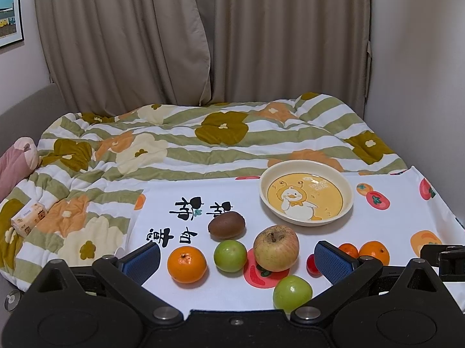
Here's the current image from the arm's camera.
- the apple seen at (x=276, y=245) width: 6.9 cm.
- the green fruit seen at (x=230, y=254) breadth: 5.0 cm.
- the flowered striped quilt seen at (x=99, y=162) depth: 97.8 cm.
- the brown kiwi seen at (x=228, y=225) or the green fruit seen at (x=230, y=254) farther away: The brown kiwi.
